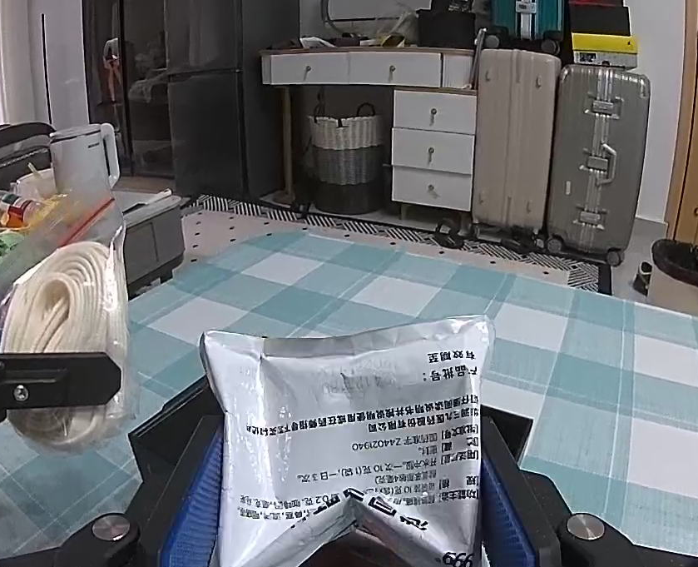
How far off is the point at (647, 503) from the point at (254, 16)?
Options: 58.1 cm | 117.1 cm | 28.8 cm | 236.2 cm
236.2 cm
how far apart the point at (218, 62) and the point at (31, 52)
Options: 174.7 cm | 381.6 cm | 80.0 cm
174.7 cm
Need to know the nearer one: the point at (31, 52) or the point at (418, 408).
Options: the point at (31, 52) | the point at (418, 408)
the point at (418, 408)
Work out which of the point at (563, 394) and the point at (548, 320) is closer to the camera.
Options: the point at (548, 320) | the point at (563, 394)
the point at (563, 394)
